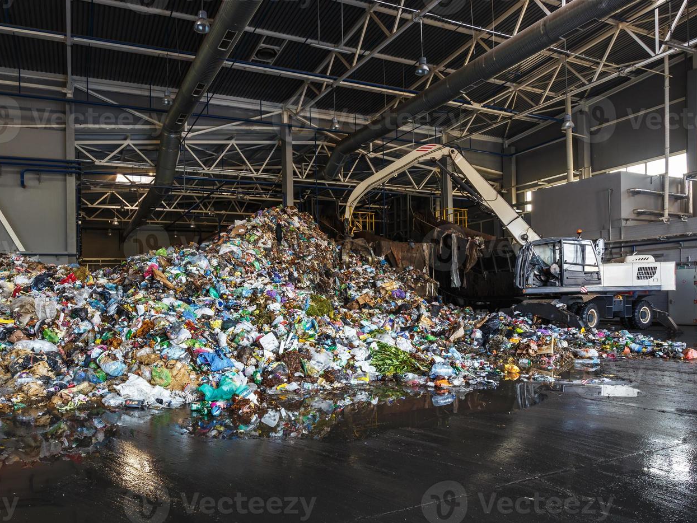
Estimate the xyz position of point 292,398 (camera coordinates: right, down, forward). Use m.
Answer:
(-0.61, 1.48, 5.24)

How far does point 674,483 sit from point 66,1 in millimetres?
11365

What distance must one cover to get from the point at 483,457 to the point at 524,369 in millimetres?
3967

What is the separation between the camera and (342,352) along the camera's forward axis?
6.60m

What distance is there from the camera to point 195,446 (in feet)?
11.9

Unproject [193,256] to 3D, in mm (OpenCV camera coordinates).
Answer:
(-2725, -83, 8510)

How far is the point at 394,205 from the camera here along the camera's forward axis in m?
18.6

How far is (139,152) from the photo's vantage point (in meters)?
14.7

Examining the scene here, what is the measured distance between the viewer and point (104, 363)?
5527 millimetres

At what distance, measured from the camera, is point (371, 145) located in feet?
58.6

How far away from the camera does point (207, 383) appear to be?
534 centimetres

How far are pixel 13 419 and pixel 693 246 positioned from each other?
15581 mm

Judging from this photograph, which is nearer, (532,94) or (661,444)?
(661,444)

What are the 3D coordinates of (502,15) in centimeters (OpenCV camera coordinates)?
(352, -563, 1135)

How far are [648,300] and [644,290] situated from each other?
300cm

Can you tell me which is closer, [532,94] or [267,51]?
[267,51]

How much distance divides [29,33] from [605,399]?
12259mm

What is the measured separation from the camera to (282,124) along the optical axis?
15285 mm

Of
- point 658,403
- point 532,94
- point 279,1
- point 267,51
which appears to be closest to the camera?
point 658,403

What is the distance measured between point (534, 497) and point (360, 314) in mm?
6469

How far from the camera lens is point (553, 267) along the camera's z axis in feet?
35.7

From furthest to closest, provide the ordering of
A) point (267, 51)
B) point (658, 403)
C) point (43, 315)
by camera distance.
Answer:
point (267, 51) → point (43, 315) → point (658, 403)

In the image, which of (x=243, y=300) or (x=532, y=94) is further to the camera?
(x=532, y=94)
